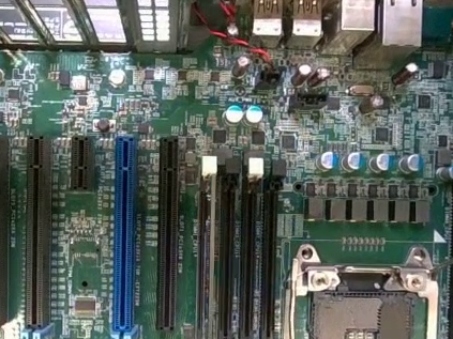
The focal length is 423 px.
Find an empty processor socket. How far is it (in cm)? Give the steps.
Pixel: (362, 332)
Opposite edges: (291, 332), (436, 333)
Apparent span = √((436 − 291)² + (333 − 332)²) = 145 px
Actual span ≈ 7.3 cm
Distance from the camera = focal length × actual span / apparent span = 423 × 7.3 / 145 = 21.3 cm
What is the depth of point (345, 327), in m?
0.204
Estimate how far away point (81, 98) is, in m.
0.203
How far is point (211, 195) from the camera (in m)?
0.194
